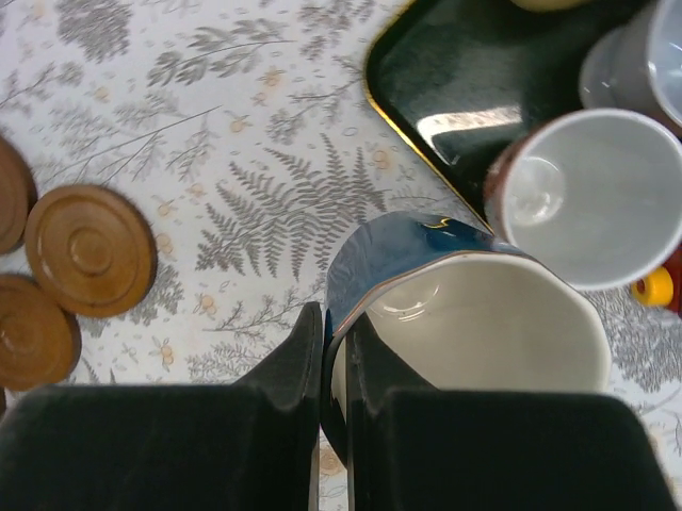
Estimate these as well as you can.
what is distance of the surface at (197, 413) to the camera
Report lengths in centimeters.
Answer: 3.3 cm
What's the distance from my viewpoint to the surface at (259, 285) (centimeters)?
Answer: 32.9 cm
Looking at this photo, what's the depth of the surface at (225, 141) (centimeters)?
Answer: 30.7 cm
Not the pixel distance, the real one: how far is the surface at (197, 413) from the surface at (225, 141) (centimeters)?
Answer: 30.1 cm
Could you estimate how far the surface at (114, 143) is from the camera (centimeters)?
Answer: 31.8 cm
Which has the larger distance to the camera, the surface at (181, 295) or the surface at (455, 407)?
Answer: The surface at (181, 295)
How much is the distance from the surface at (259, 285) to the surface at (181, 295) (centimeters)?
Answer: 6.7 cm
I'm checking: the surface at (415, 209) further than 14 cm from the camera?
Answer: Yes
